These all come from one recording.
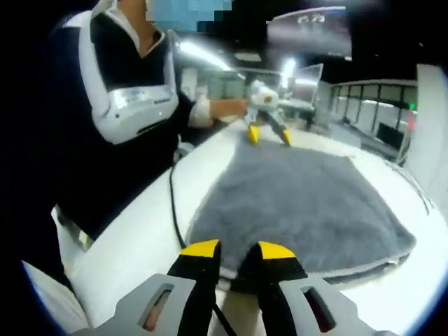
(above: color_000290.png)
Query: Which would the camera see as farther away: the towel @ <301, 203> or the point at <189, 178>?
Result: point at <189, 178>
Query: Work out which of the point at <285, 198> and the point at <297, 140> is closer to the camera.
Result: point at <285, 198>
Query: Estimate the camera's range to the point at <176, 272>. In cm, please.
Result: 6.3
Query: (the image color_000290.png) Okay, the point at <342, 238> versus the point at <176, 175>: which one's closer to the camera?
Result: point at <342, 238>
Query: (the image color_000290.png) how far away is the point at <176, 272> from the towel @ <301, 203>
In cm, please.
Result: 17.9
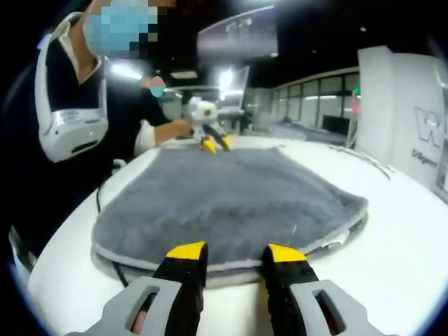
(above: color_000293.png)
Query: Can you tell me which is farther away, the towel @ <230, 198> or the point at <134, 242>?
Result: towel @ <230, 198>
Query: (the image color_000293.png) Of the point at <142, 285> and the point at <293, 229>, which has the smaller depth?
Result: point at <142, 285>
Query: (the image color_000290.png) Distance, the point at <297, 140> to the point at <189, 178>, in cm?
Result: 43.3
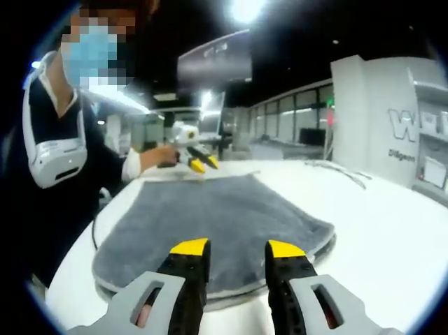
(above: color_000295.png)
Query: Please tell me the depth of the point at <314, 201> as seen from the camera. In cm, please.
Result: 31.9
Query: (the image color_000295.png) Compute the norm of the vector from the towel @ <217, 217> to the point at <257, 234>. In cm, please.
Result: 7.5
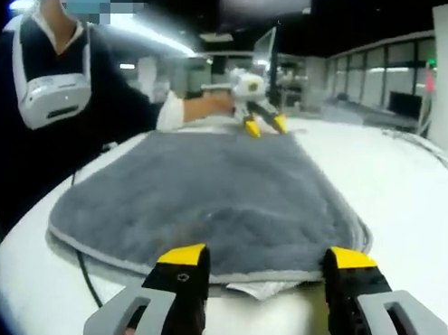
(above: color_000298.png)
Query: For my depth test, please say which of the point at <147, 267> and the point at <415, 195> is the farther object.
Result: point at <415, 195>
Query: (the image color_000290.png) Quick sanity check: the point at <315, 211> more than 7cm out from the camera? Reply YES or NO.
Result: YES
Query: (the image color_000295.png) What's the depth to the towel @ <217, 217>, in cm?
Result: 23.9
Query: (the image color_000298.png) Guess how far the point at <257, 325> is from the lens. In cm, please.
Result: 7.9
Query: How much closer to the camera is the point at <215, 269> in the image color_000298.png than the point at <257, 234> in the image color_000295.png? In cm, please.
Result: 8.2
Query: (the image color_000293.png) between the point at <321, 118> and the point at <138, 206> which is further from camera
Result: point at <321, 118>
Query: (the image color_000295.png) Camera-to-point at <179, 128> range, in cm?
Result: 44.1
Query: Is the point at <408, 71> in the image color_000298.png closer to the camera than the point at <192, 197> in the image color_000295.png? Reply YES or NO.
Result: NO
